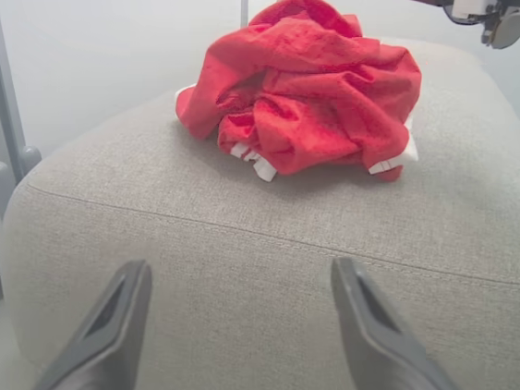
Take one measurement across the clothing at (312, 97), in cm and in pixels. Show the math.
Real span ≈ 15.8 cm
Edge pixels: (264, 178), (358, 23)
Span in the image = √((358 − 264)² + (178 − 23)²) = 181 px
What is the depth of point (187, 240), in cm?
37.3
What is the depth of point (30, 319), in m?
0.46
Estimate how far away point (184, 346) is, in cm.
39.8
